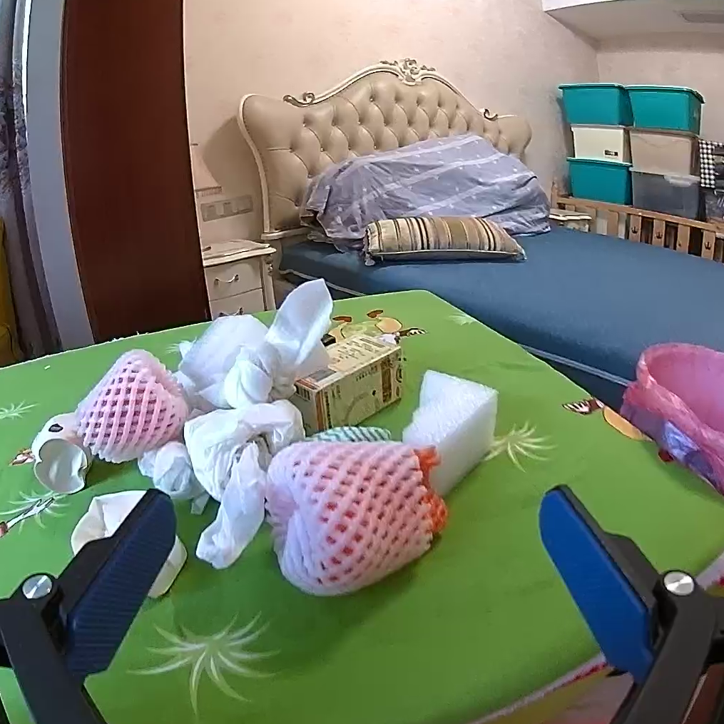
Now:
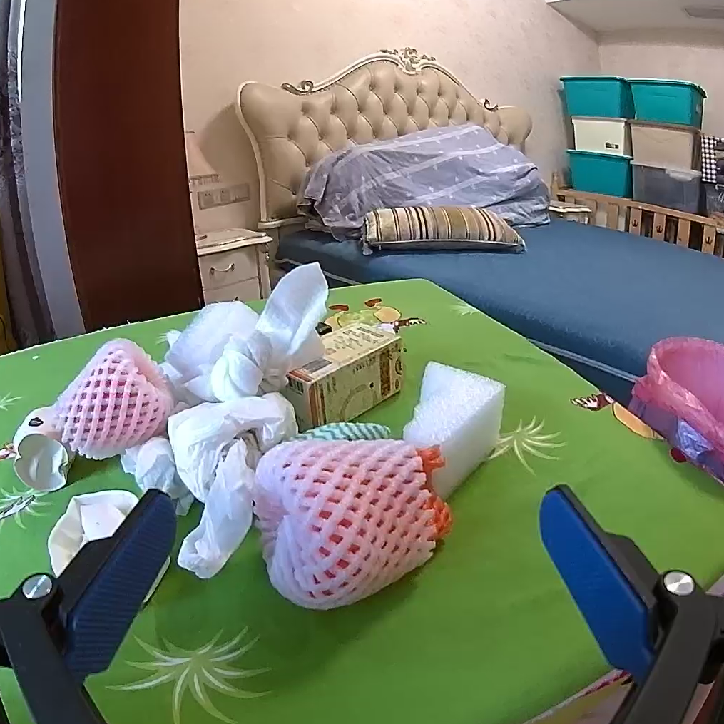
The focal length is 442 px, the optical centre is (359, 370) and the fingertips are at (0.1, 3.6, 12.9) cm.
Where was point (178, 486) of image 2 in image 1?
[194, 487]
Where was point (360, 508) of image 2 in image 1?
[362, 501]
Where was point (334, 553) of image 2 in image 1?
[340, 542]
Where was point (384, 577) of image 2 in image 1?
[386, 566]
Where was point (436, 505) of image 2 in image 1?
[433, 501]
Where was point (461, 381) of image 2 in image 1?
[457, 388]
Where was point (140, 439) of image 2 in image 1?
[157, 443]
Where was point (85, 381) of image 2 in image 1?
[105, 389]
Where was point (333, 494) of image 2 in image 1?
[339, 489]
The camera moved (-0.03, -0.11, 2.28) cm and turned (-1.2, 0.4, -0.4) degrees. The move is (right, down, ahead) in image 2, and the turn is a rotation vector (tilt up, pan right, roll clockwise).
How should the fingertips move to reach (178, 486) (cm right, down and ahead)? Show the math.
Same point in image 1: (194, 487)
Lens distortion: too large to triangulate
Estimated depth ≈ 25.9 cm
Right of the camera ≈ -11.6 cm
Down from the camera ≈ 7.4 cm
From the fingertips = (right, down, depth) − fingertips = (-11.6, 7.4, 25.9) − (0.1, 3.6, 12.9) = (-11.7, 3.8, 13.0) cm
Between the fingers? no
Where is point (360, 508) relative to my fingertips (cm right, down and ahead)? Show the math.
Same point in image 1: (362, 501)
Lens distortion: small
With the camera's turn undone = (362, 501) rotated by (1.2, -0.4, 0.4) degrees = (358, 491)
Shift in y = 491 − 508 = -17 px
Pixels from centre = 491 − 370 = 121 px
Depth = (focal length × move down − pixels from centre × move ahead) / shift = (442 × (-0.11) − 121 × 2.28) / (-17) = (-48.62 − 275.88) / (-17) = -324.5 / (-17) = 19.1 cm
Right of the camera ≈ 0.0 cm
Down from the camera ≈ 6.2 cm
From the fingertips = (right, down, depth) − fingertips = (0.0, 6.2, 19.1) − (0.1, 3.6, 12.9) = (-0.1, 2.6, 6.2) cm
Between the fingers? no
